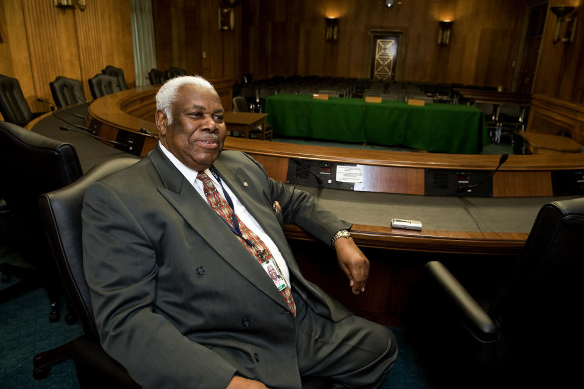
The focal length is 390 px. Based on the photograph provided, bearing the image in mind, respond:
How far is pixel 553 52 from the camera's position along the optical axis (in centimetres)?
771

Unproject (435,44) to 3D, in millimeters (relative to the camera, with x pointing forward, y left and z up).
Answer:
(12320, -4572, 4795)

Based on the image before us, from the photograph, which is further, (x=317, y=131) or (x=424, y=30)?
(x=424, y=30)

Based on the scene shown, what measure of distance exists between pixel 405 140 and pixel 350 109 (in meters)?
0.98

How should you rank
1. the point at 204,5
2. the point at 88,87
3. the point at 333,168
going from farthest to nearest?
the point at 204,5 > the point at 88,87 > the point at 333,168

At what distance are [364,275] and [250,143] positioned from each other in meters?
1.11

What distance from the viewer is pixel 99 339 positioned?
950 millimetres

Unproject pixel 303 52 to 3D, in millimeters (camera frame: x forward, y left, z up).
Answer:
(12906, -397, 4738)

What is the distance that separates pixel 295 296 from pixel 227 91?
7.76 metres

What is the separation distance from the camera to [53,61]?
5.96 metres

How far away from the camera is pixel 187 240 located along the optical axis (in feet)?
3.25

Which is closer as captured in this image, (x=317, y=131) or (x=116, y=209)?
(x=116, y=209)

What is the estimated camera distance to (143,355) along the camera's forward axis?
33.1 inches

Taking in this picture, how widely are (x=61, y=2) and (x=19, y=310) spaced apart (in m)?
5.60

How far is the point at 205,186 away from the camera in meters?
1.17

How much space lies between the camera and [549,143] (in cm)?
372

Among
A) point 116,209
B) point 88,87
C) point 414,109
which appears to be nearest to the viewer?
point 116,209

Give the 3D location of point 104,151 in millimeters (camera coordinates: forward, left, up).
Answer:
(2346, 1140, 259)

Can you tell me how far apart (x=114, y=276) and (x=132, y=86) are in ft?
26.1

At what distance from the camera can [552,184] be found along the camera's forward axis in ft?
6.14

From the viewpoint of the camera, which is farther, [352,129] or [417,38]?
[417,38]

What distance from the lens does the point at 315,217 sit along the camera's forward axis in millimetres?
1417

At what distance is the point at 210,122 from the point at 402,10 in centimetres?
1297
